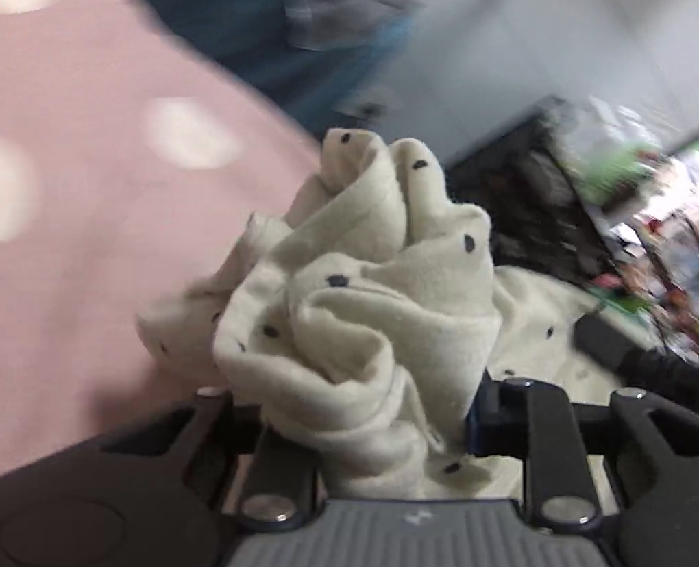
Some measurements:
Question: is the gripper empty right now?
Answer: No, it's holding a bunched-up cream cloth with dark spots.

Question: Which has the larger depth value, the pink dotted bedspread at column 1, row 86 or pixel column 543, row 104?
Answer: pixel column 543, row 104

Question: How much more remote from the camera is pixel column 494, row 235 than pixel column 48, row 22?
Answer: 775 millimetres

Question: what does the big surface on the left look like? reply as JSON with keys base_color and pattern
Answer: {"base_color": "pink", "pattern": "white dots"}

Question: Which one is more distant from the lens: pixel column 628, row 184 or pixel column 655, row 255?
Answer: pixel column 655, row 255

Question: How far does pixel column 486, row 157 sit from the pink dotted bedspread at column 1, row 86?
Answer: 1083 millimetres

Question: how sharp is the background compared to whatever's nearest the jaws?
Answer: The background is noticeably blurry, while the things near the jaws are fairly clear.

